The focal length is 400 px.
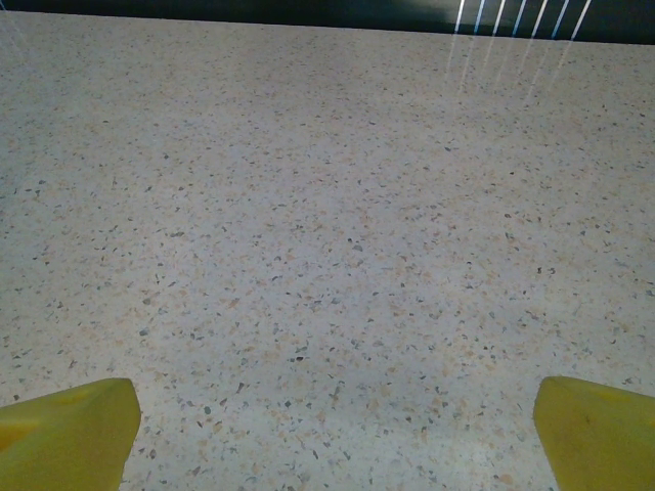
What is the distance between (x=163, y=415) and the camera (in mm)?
163

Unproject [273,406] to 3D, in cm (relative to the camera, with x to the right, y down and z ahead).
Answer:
(-2.3, 6.5, 16.5)

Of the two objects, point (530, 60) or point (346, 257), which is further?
point (530, 60)

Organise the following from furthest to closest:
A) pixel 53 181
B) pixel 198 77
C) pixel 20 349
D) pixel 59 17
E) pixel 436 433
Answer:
pixel 59 17 → pixel 198 77 → pixel 53 181 → pixel 20 349 → pixel 436 433

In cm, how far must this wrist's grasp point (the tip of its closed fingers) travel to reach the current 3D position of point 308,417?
7.7

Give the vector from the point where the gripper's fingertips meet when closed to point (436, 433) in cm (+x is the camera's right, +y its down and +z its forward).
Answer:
(4.1, 3.8, 6.5)

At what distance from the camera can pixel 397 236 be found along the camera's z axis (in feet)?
0.730

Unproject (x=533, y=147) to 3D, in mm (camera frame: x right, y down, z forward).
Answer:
(140, -70, 272)

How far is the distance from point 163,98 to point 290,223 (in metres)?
0.175

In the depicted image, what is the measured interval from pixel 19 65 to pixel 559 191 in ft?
1.475

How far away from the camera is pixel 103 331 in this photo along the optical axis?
0.187m

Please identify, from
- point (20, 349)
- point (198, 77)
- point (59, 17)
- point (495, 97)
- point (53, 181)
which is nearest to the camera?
point (20, 349)

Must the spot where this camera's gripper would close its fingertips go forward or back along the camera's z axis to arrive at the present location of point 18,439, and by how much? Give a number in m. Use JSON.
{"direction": "back", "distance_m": 0.028}

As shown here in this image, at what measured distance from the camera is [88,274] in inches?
8.19

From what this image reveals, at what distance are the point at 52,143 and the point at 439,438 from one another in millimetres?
308

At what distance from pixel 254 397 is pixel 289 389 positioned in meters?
0.015

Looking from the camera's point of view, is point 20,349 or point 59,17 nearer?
point 20,349

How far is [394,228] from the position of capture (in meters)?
0.226

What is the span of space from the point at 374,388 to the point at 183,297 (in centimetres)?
10.2

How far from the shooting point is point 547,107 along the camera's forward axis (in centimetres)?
30.3

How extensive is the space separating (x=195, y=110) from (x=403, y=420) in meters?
0.262

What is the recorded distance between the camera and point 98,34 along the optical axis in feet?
1.290

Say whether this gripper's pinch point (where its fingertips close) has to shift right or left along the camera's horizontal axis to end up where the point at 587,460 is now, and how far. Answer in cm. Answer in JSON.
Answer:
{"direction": "right", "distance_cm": 4.8}

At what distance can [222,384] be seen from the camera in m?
0.171

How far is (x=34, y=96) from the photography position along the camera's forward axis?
0.321 m

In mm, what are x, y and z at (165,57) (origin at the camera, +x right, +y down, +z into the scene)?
(-149, -174, 361)

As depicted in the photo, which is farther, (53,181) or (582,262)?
(53,181)
